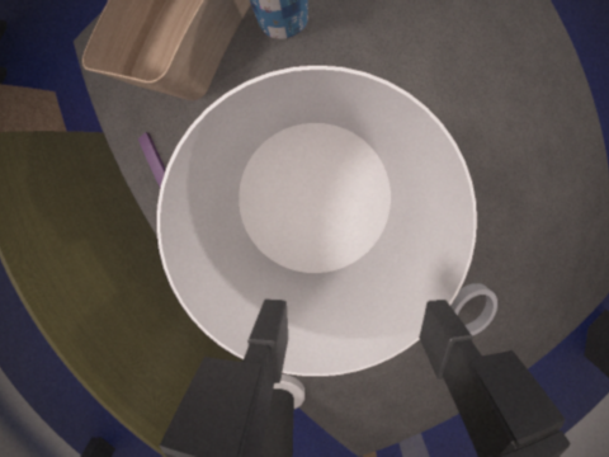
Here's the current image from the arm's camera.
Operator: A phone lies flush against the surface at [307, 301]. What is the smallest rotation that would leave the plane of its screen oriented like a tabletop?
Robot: 86 deg
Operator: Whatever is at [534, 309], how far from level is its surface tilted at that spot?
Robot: 0 deg
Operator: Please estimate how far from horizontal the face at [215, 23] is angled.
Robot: 90 deg
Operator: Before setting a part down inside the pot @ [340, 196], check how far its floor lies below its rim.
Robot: 18.8 cm
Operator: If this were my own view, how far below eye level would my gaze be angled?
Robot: 75 deg
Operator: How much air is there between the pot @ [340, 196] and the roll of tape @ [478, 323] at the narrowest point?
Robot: 17.0 cm
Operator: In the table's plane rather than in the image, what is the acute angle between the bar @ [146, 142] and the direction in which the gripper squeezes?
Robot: 62 deg
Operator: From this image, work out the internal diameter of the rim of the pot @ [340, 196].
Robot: 22.7 cm
